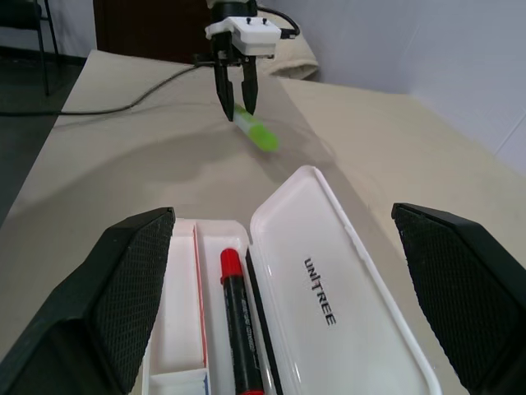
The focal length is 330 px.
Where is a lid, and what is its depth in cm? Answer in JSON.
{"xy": [342, 339], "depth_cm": 18.7}
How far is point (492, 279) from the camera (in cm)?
6.2
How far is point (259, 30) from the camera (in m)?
0.286
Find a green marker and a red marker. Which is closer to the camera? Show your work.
Green marker: at (252, 127), depth ≈ 38.4 cm
Red marker: at (247, 374), depth ≈ 20.4 cm
Compare the depths: 20.4 < 38.4
Closer to the camera: red marker
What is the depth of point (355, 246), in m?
0.191
